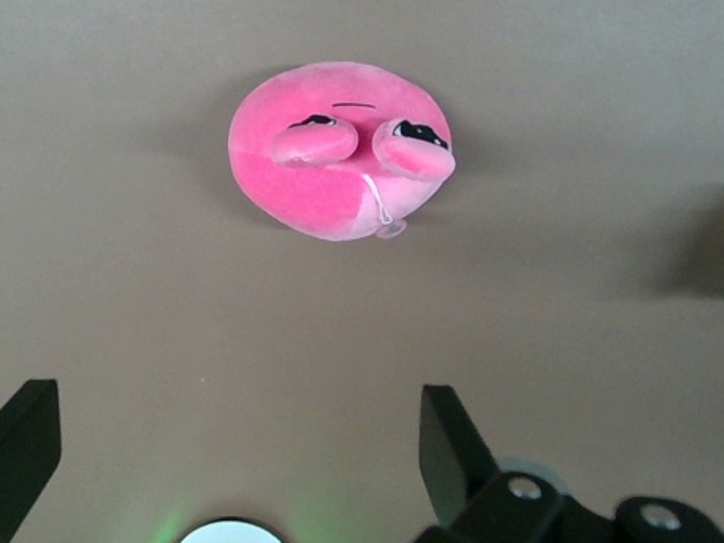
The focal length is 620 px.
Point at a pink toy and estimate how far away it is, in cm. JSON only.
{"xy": [339, 146], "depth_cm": 41.6}
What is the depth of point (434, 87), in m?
0.591
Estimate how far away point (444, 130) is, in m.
0.542
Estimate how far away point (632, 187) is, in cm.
60.7
